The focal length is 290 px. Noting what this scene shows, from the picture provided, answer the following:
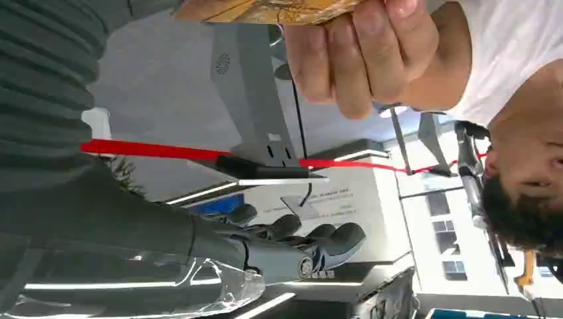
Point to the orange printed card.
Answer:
(265, 10)

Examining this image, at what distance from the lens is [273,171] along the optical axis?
1.013m
